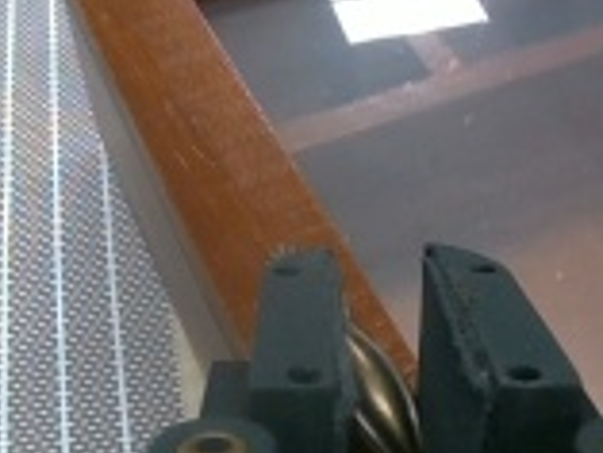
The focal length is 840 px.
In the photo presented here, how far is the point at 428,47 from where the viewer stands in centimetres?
17.6

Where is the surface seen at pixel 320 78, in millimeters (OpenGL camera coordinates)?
(4, 29, -169)

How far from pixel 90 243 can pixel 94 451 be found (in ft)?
0.182

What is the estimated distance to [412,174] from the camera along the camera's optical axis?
0.495ft

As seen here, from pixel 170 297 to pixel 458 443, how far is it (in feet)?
0.373

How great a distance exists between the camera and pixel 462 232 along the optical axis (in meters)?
0.138

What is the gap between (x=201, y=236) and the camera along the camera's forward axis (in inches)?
5.08

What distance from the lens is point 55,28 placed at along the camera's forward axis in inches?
10.19

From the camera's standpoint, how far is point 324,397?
7.3 cm

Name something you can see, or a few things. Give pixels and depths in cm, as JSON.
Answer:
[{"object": "brass latch", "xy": [389, 424], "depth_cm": 9.3}]

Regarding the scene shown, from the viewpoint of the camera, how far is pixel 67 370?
184 mm

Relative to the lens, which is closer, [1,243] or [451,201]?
[451,201]

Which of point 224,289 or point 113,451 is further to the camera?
point 113,451

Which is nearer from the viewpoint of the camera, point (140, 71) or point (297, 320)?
point (297, 320)

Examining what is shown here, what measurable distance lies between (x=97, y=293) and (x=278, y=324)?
0.402 ft

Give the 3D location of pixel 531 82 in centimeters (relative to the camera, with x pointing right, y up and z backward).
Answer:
(4.6, 2.9, -17.0)

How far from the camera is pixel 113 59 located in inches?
6.38
